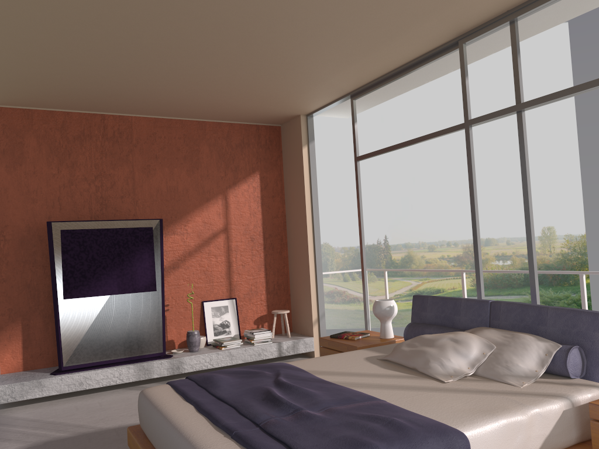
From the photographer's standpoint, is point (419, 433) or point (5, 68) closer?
point (419, 433)

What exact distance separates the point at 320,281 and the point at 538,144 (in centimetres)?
1878

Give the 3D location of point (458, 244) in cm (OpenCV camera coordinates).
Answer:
(693, 85, 2262)

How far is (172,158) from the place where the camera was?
6512 millimetres

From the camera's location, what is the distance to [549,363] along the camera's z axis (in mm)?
3032

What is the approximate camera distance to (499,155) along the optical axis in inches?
882

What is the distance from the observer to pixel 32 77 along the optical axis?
15.9 ft

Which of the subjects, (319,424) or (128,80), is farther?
(128,80)

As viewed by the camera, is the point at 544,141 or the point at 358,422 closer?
the point at 358,422

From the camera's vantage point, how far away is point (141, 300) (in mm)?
5781

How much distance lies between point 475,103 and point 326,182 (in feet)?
24.2

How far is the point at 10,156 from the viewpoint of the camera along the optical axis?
5.66 metres

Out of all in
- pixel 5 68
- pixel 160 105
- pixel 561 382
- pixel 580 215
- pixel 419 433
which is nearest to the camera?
pixel 419 433

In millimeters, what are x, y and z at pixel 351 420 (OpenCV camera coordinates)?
(243, 912, 2410)

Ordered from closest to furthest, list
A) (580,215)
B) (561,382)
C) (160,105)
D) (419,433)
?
(419,433) < (561,382) < (160,105) < (580,215)

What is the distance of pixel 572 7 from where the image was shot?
4.03 meters

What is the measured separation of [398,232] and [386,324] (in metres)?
18.8

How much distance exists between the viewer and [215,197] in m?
6.75

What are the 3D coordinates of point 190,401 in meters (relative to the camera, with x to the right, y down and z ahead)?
(-0.63, 1.01, 2.98)

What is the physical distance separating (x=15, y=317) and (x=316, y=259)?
3.50 metres

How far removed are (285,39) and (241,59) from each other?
57cm

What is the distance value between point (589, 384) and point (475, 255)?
1627 millimetres

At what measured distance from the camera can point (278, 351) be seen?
6.39m
